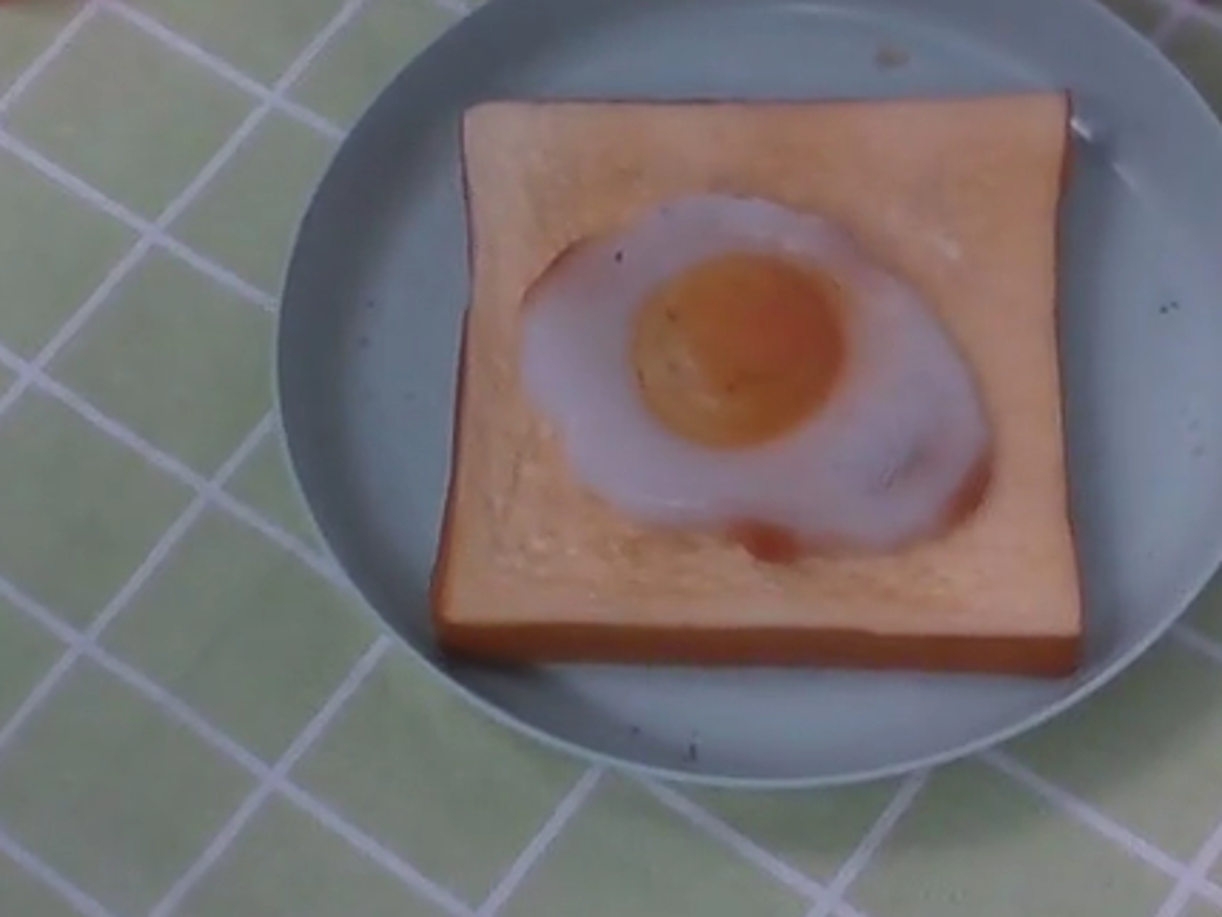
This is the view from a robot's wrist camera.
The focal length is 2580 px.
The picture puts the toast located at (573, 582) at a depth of 47.2 cm.
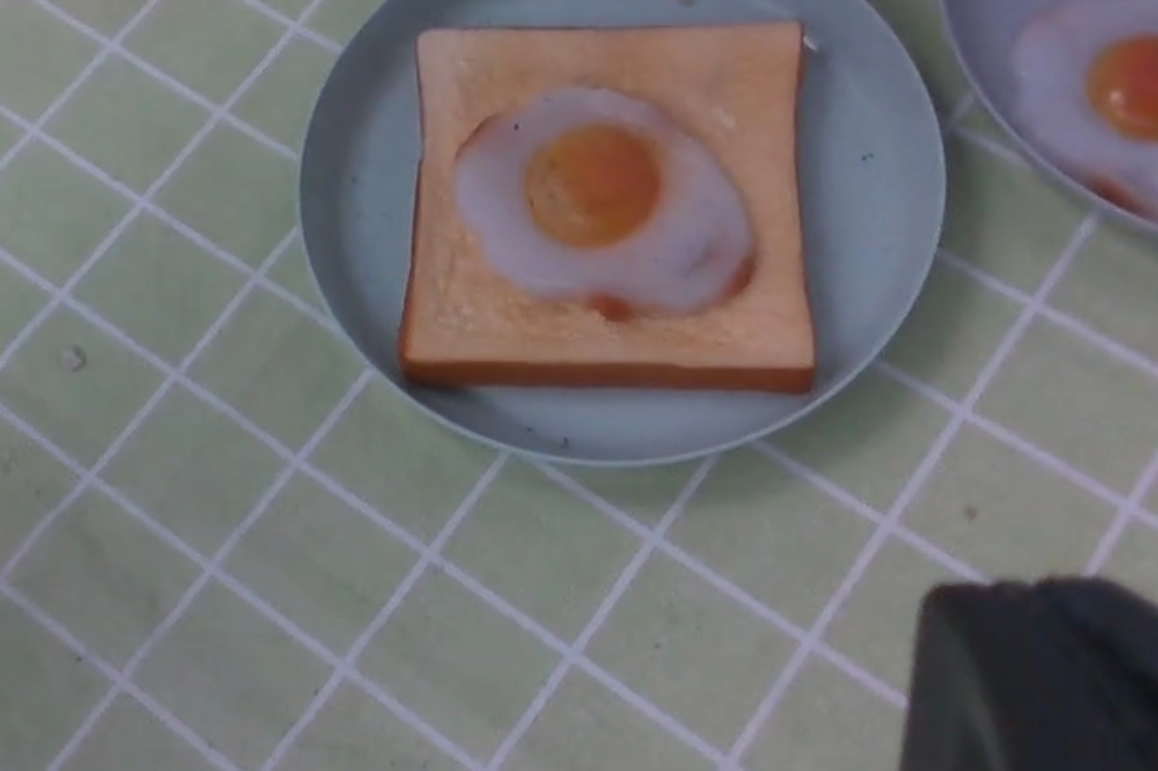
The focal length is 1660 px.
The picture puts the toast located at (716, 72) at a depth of 50.3 cm.
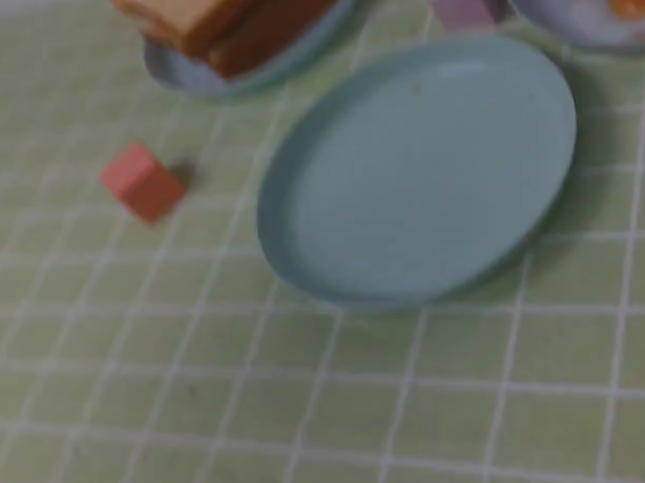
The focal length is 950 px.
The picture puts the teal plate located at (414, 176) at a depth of 52.7 cm.
